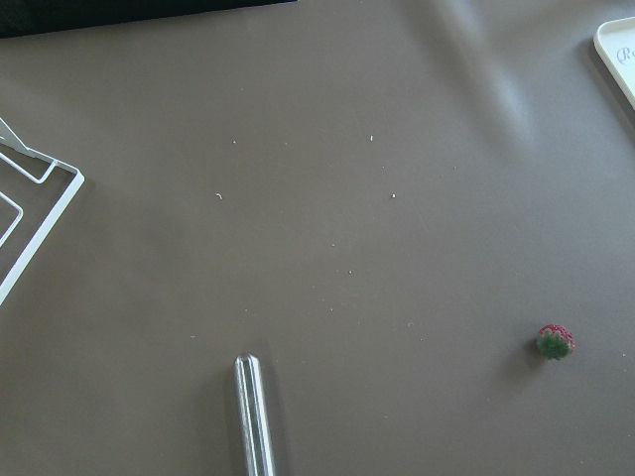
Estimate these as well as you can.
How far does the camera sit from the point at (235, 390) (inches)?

Estimated at 16 in.

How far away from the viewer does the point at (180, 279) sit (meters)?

0.42 m or so.

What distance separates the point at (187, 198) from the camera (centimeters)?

I'd estimate 45 cm.

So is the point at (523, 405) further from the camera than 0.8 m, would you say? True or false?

False

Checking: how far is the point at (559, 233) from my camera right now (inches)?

The point at (559, 233) sits about 19 in away.

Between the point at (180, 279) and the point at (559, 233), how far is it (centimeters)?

The distance is about 39 cm.

